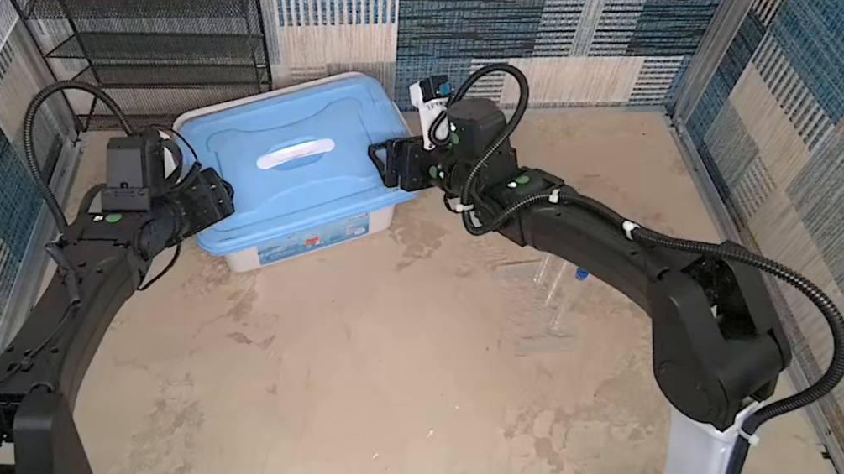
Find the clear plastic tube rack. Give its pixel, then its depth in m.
(539, 307), 0.971 m
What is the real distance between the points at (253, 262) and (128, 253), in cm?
40.7
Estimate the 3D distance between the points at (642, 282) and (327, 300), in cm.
52.6
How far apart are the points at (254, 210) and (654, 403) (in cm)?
61.2
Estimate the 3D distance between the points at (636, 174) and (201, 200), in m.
0.788
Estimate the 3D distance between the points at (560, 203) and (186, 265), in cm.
61.7
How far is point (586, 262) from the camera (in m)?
0.622
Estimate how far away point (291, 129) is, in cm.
95.5
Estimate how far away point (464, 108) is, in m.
0.735
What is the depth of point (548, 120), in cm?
124.1
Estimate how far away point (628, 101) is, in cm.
128.7
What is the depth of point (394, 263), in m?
1.030
